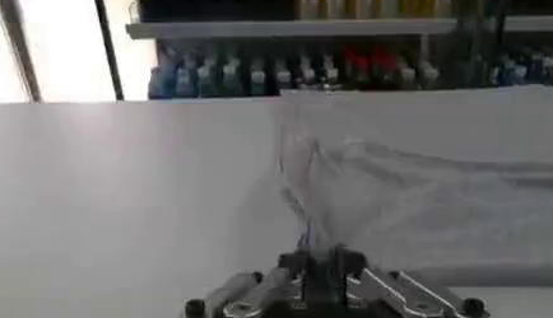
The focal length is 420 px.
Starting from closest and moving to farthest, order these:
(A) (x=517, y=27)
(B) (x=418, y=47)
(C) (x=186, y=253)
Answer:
(C) (x=186, y=253) < (A) (x=517, y=27) < (B) (x=418, y=47)

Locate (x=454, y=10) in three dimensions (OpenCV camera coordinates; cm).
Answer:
(48.6, -40.5, 112.2)

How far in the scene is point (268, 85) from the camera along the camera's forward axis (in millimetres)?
1256

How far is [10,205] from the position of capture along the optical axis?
0.29 meters

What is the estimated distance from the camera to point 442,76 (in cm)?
122.7

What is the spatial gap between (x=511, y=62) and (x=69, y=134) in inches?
50.64

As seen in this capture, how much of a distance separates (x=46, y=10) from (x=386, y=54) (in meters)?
1.40

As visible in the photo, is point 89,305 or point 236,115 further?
point 236,115

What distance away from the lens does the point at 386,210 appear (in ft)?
0.86

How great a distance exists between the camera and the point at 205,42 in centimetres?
137.0

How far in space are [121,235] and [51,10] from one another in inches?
72.15

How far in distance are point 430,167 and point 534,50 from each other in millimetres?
1238

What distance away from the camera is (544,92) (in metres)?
0.43

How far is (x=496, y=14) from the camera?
102.4cm

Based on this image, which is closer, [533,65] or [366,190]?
[366,190]

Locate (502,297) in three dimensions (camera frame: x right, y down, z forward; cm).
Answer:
(11.3, 6.9, 20.3)

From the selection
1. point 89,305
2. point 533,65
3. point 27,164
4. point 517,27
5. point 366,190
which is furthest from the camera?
point 533,65

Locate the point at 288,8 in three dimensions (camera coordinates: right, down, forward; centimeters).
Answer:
(3.4, -40.8, 113.5)

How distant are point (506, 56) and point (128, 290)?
1403 millimetres

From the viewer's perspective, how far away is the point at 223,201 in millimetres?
281

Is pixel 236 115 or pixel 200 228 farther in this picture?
pixel 236 115

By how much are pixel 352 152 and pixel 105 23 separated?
0.92 meters

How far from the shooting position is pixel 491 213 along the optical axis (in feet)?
0.84
